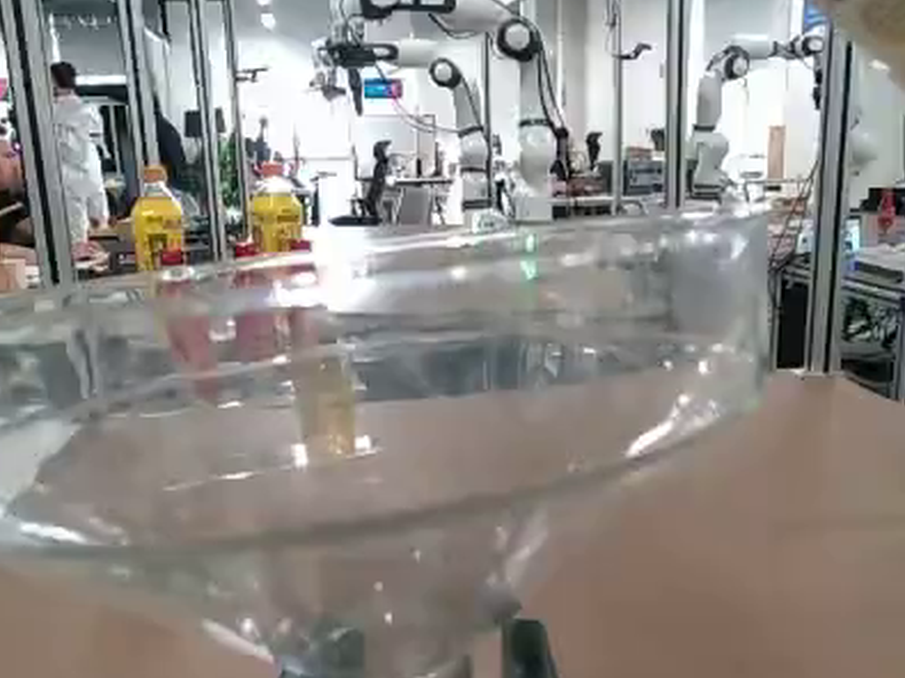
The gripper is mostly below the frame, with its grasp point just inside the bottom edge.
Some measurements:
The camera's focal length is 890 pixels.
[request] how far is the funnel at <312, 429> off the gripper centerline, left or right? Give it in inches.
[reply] Left by 0.5 inches.
